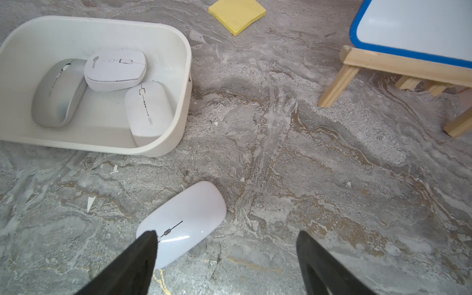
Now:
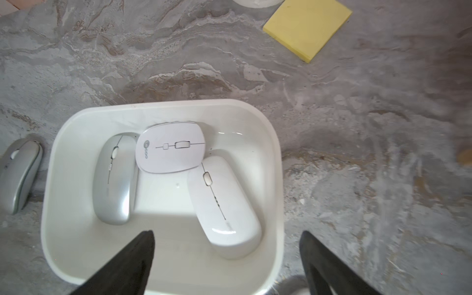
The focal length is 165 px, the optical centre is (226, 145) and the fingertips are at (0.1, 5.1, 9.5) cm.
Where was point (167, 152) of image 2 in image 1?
[112, 65]
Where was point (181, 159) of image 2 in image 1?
[122, 72]
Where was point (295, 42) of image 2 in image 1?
[227, 19]
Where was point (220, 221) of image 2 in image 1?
[144, 117]
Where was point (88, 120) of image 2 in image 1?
[47, 26]
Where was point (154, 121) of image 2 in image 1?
[106, 44]
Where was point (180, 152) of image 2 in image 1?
[123, 66]
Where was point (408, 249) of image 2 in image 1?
[283, 159]
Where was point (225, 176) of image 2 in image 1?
[157, 92]
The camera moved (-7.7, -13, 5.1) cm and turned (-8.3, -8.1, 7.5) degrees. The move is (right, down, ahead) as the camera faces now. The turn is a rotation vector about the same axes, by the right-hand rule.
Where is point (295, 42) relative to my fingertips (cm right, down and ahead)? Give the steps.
Same point in image 1: (227, 19)
Lens distortion: small, but non-square pixels can throw off triangulation
Depth by eye ≈ 21.5 cm
Right of the camera ≈ 9.0 cm
Down from the camera ≈ -12.6 cm
From the fingertips = (right, down, depth) − fingertips = (9.0, -12.6, 21.5) − (0.1, 5.1, 9.5) = (8.9, -17.7, 12.0) cm
Between the fingers? no
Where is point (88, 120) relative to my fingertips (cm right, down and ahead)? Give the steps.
Same point in image 1: (47, 26)
Lens distortion: small, but non-square pixels can throw off triangulation
Depth by eye ≈ 19.3 cm
Right of the camera ≈ -16.2 cm
Down from the camera ≈ -2.7 cm
From the fingertips = (right, down, depth) − fingertips = (-16.2, -2.7, 19.3) − (0.1, 5.1, 9.5) = (-16.3, -7.8, 9.8) cm
Between the fingers? no
